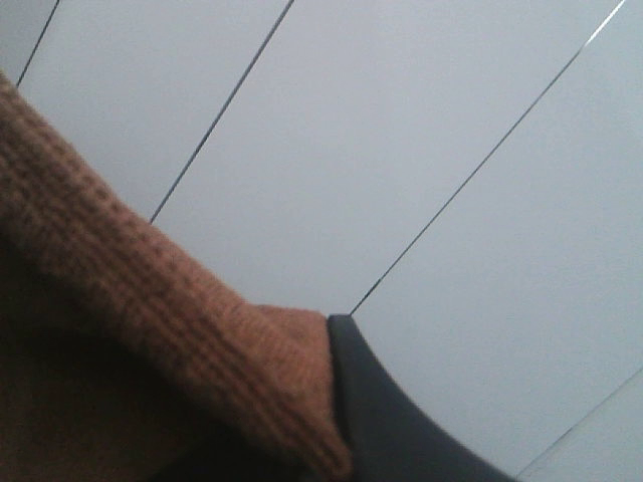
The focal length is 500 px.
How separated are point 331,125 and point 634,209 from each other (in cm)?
41.9

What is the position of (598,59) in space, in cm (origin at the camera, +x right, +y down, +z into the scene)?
(34.1, -20.2, 62.6)

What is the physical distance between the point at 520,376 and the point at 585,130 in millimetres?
374

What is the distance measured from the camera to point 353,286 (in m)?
0.78

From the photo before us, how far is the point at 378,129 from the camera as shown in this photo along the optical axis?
2.301 ft

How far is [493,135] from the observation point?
2.209 ft

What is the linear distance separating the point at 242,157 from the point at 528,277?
452mm

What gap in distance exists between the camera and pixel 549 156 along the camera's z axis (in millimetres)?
668

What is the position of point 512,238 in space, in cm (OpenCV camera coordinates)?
(26.8, 2.1, 70.9)

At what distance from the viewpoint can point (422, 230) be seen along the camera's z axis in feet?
2.40

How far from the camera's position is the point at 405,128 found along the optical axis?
0.69 m

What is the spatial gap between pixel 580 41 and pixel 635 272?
1.048 feet

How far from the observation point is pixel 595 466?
2.596 ft

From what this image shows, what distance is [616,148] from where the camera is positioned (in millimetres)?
651

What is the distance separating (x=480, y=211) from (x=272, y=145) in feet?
1.02

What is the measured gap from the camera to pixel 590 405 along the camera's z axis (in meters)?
0.76

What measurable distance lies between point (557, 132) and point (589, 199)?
0.10 meters

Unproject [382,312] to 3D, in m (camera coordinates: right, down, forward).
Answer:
(0.094, 0.139, 0.783)
